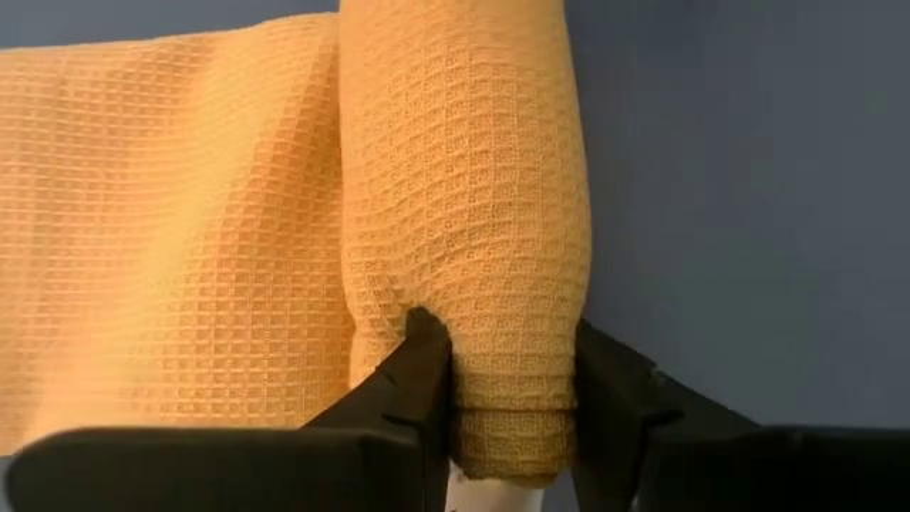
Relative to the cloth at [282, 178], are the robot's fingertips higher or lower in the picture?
lower
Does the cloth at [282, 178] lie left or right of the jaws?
left
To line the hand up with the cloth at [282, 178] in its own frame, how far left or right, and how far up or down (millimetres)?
56 millimeters left; 35 millimeters up
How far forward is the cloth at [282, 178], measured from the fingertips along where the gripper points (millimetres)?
21 millimeters
